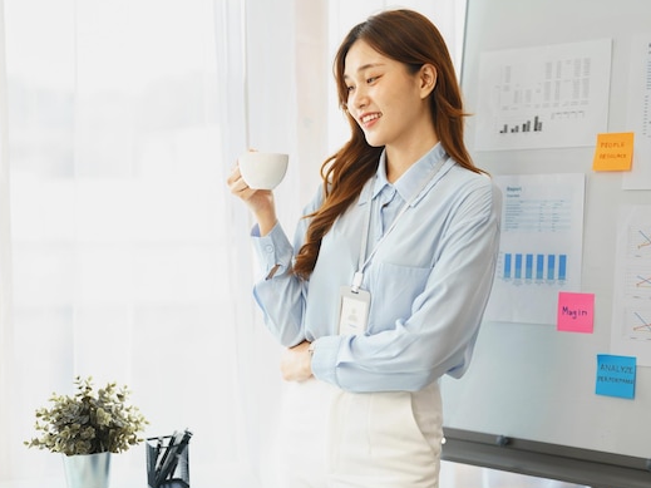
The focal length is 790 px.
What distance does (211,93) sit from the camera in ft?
6.61

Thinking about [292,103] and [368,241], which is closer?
[368,241]

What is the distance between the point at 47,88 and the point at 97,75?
12 cm

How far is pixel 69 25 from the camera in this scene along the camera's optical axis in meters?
1.93

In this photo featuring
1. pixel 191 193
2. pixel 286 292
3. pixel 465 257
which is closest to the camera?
pixel 465 257

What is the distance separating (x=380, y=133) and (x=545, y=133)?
16.6 inches

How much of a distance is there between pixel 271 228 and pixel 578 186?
0.66 m

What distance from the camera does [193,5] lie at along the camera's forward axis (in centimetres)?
199

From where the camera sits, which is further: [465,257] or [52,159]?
[52,159]

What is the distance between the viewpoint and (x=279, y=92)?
2.03 m

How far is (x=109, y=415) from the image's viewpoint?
1510mm

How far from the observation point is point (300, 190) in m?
2.07

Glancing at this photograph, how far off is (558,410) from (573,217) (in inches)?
16.4

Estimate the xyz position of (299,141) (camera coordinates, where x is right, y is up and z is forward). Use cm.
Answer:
(-7, 27, 207)

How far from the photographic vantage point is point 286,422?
1562 millimetres

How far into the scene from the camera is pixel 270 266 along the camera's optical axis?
1668 millimetres

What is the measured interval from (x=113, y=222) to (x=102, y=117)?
0.85 ft

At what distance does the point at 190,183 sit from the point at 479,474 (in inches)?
40.8

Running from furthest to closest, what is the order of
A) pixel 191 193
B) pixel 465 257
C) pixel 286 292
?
pixel 191 193, pixel 286 292, pixel 465 257

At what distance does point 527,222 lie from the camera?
1.76 metres

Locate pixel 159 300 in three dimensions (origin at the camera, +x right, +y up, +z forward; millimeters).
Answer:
(-417, -142, 2000)

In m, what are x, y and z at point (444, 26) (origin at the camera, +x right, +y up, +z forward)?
(0.29, 0.53, 1.93)

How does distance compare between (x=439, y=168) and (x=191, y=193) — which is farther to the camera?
(x=191, y=193)
